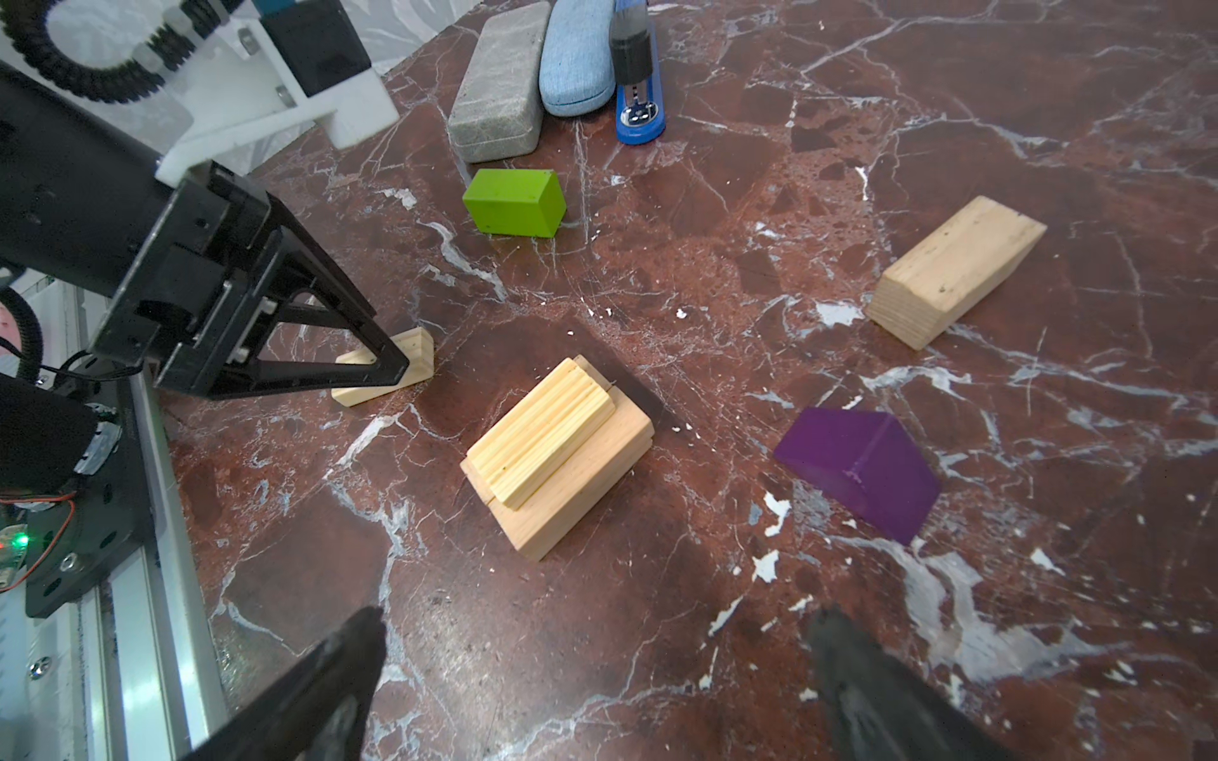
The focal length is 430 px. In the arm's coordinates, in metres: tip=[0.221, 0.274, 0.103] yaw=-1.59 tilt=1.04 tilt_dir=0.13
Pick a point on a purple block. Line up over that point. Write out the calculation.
Purple block: at (857, 468)
Where the gripper would land: (648, 644)
Error right in the image ≈ 0.085 m
Error up in the image ≈ 0.050 m
Image right, in the arm's axes = (cos(yaw), sin(yaw)) = (cos(-1.59), sin(-1.59)) = (-0.019, -1.000)
Image up, in the arm's axes = (-sin(yaw), cos(yaw)) = (1.000, -0.019)
Move = error right × image right + error up × image up = 0.085 × (-0.019, -1.000) + 0.050 × (1.000, -0.019) = (0.048, -0.086) m
New position = tip + move = (0.221, 0.274) + (0.048, -0.086) = (0.269, 0.188) m
Length of the move = √(0.048² + (-0.086)²) = 0.098 m
Lined up to begin with (within 0.02 m)? 0.098 ≥ 0.02, so no
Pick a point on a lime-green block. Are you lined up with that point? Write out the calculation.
Lime-green block: at (517, 200)
Where the gripper would land: (648, 644)
Error right in the image ≈ -0.062 m
Error up in the image ≈ 0.234 m
Image right, in the arm's axes = (cos(yaw), sin(yaw)) = (cos(-1.59), sin(-1.59)) = (-0.019, -1.000)
Image up, in the arm's axes = (-sin(yaw), cos(yaw)) = (1.000, -0.019)
Move = error right × image right + error up × image up = -0.062 × (-0.019, -1.000) + 0.234 × (1.000, -0.019) = (0.235, 0.058) m
New position = tip + move = (0.221, 0.274) + (0.235, 0.058) = (0.456, 0.332) m
Length of the move = √(0.235² + 0.058²) = 0.242 m
Lined up (within 0.02 m)? 0.242 ≥ 0.02, so no
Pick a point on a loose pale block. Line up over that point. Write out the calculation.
Loose pale block: at (423, 354)
Where the gripper would land: (648, 644)
Error right in the image ≈ -0.124 m
Error up in the image ≈ 0.145 m
Image right, in the arm's axes = (cos(yaw), sin(yaw)) = (cos(-1.59), sin(-1.59)) = (-0.019, -1.000)
Image up, in the arm's axes = (-sin(yaw), cos(yaw)) = (1.000, -0.019)
Move = error right × image right + error up × image up = -0.124 × (-0.019, -1.000) + 0.145 × (1.000, -0.019) = (0.147, 0.121) m
New position = tip + move = (0.221, 0.274) + (0.147, 0.121) = (0.368, 0.395) m
Length of the move = √(0.147² + 0.121²) = 0.190 m
Lined up to begin with (within 0.02 m)? 0.190 ≥ 0.02, so no
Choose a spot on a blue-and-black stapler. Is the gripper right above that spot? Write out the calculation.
Blue-and-black stapler: at (636, 86)
Where the gripper would land: (648, 644)
Error right in the image ≈ 0.022 m (measured parallel to the ground, though from here the point appears left of the landing spot)
Error up in the image ≈ 0.315 m
Image right, in the arm's axes = (cos(yaw), sin(yaw)) = (cos(-1.59), sin(-1.59)) = (-0.019, -1.000)
Image up, in the arm's axes = (-sin(yaw), cos(yaw)) = (1.000, -0.019)
Move = error right × image right + error up × image up = 0.022 × (-0.019, -1.000) + 0.315 × (1.000, -0.019) = (0.315, -0.028) m
New position = tip + move = (0.221, 0.274) + (0.315, -0.028) = (0.536, 0.246) m
Length of the move = √(0.315² + (-0.028)²) = 0.316 m
Lined up (within 0.02 m)? 0.316 ≥ 0.02, so no
